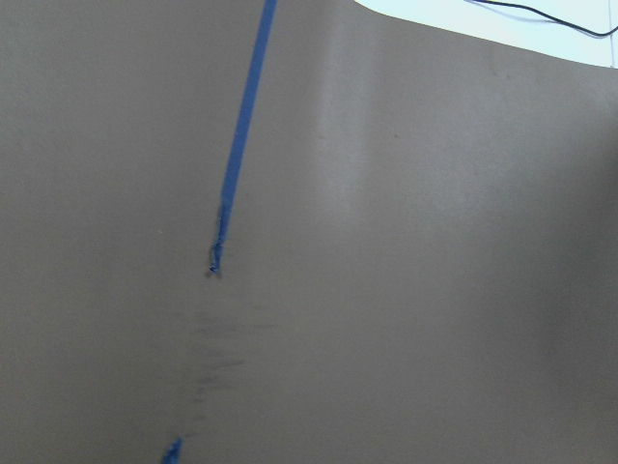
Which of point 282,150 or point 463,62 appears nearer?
point 282,150

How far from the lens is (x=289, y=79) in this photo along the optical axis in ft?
1.21

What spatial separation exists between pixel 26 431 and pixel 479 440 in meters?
0.29

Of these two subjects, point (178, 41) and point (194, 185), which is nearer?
point (194, 185)

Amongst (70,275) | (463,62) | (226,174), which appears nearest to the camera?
(70,275)

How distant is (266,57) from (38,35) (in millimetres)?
180

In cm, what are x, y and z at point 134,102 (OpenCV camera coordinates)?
(-13.4, -10.1, 34.5)

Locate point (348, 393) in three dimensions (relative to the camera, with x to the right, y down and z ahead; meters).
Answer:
(0.026, 0.107, 0.303)

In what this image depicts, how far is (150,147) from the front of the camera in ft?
1.10

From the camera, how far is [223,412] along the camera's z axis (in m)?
0.29

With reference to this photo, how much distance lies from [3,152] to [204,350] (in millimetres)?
204

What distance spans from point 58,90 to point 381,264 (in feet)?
0.91

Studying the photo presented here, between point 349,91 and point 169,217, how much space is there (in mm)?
177

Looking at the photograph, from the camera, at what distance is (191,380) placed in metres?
0.29

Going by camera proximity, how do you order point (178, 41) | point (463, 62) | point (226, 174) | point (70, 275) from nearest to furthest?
point (70, 275), point (226, 174), point (178, 41), point (463, 62)

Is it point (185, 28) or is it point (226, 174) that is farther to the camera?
point (185, 28)

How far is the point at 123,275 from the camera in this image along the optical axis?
30.7 cm

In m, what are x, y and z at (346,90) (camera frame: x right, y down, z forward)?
(0.030, -0.119, 0.371)

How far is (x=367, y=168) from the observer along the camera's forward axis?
353 millimetres

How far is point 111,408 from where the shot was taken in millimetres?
283

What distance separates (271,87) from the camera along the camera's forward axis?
1.192 feet

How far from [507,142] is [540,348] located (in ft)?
0.55

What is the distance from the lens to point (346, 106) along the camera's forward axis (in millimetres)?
367
